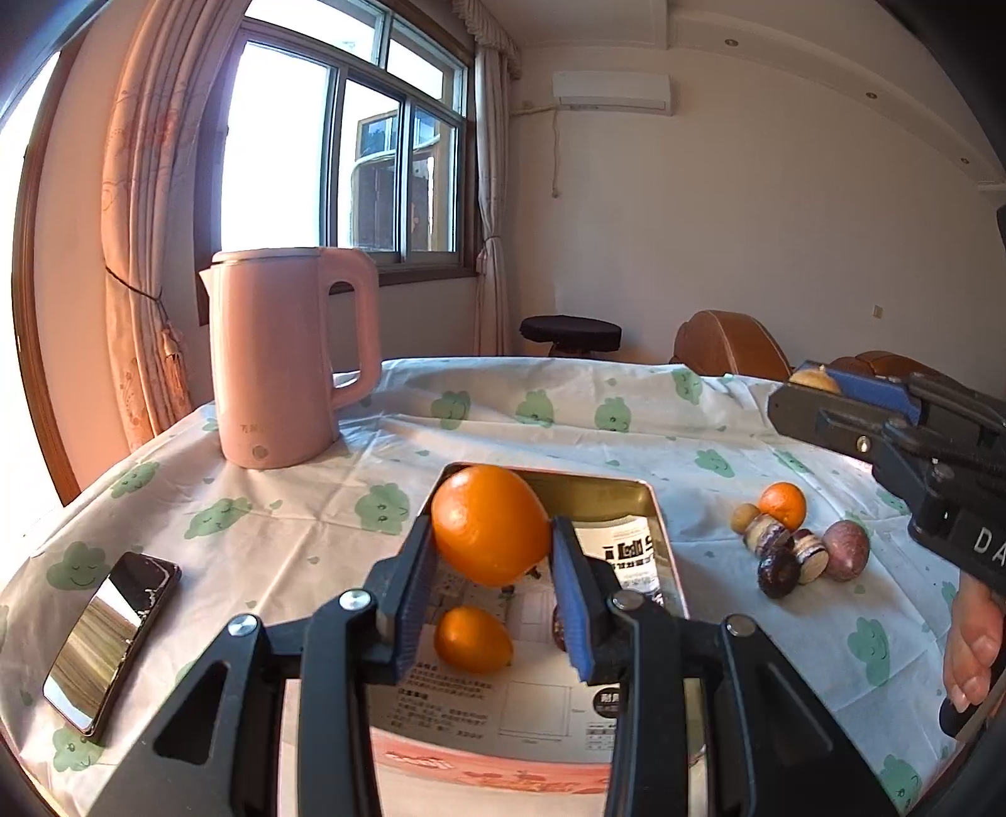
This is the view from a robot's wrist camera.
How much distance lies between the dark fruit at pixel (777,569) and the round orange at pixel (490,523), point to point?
about 22.2 cm
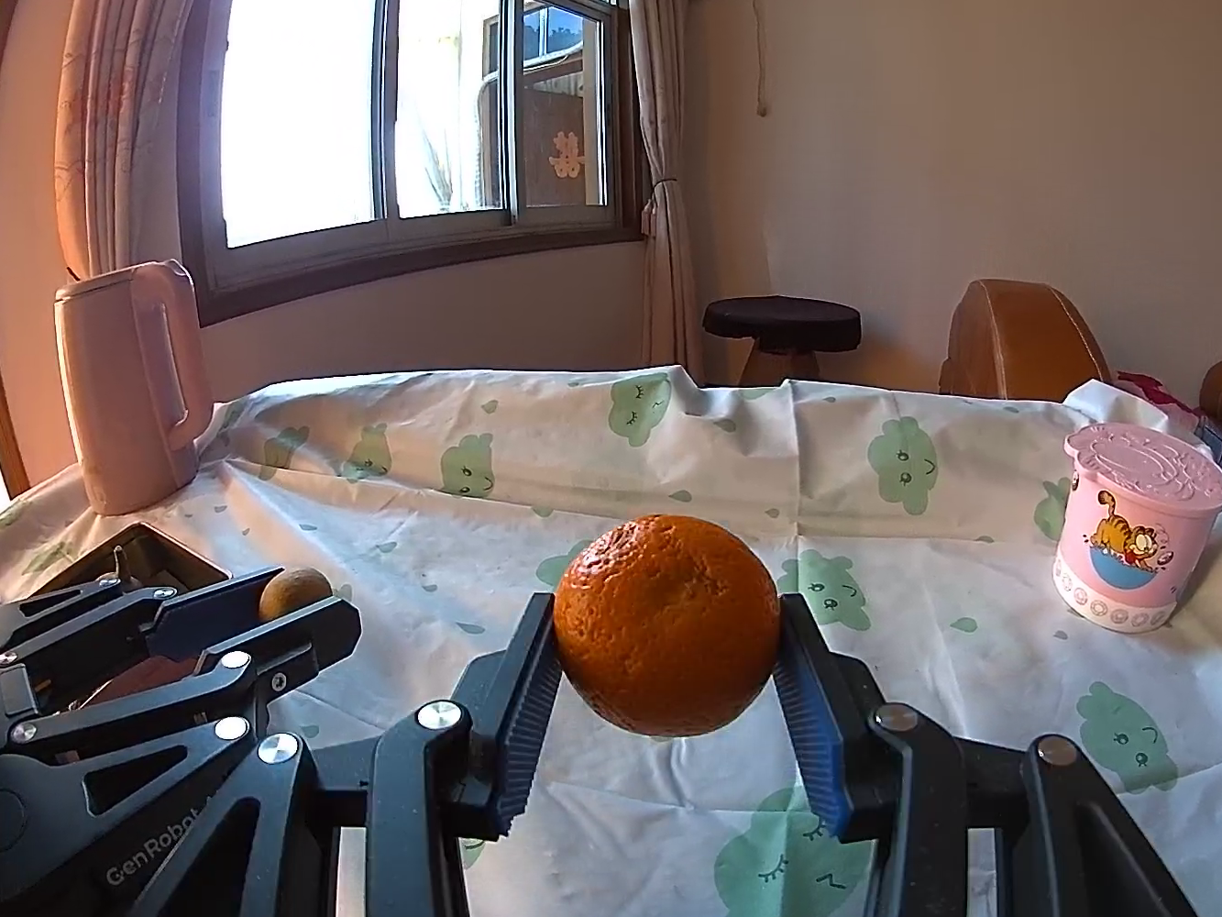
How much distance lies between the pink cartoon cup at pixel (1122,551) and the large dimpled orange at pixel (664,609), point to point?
about 24.3 cm
